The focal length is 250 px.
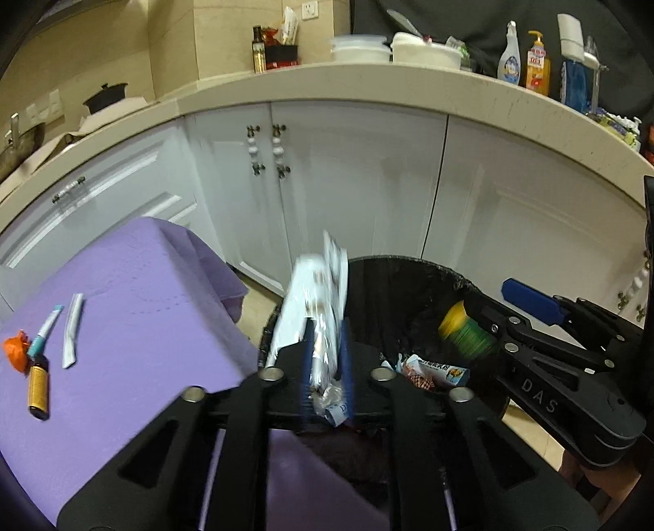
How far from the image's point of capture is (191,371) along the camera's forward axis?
5.71 inches

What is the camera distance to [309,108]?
15.34 inches

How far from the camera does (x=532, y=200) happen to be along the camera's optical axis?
26.3cm

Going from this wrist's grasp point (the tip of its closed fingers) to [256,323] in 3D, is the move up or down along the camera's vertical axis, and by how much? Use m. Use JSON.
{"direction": "down", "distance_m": 0.180}

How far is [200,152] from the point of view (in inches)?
26.10

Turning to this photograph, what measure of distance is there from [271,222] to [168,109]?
19.50 inches

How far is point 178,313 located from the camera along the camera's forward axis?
0.183 meters

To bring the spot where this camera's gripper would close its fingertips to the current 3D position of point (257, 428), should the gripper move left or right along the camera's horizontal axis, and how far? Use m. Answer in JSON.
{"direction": "left", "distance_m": 0.019}

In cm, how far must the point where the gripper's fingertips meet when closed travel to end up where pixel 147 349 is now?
14.9

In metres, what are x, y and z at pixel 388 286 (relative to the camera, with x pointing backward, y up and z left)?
(-0.346, -0.030, -0.083)

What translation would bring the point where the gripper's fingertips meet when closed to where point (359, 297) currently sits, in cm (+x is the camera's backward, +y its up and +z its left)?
(-21.5, -1.0, -4.2)

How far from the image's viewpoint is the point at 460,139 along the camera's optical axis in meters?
0.288

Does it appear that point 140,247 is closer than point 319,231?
Yes

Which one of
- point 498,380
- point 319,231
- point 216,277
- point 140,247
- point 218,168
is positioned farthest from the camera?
point 218,168

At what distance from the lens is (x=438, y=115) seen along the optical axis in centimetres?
28.5

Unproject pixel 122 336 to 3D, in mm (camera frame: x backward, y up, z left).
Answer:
(-160, -63, 181)

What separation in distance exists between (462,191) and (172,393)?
0.420 meters

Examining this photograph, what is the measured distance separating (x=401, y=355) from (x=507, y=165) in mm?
332

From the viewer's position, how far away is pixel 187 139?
25.68 inches

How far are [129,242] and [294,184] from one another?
36.0 centimetres

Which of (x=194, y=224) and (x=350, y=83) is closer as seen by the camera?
(x=350, y=83)

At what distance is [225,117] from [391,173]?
1.427 ft

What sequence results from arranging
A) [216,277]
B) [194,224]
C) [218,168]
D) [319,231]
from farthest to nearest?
[194,224] > [218,168] > [319,231] > [216,277]

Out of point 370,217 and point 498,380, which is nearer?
point 498,380

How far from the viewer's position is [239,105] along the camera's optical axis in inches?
18.22

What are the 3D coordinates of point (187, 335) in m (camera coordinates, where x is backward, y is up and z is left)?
(-0.168, -0.055, 0.110)

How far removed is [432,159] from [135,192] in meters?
0.783
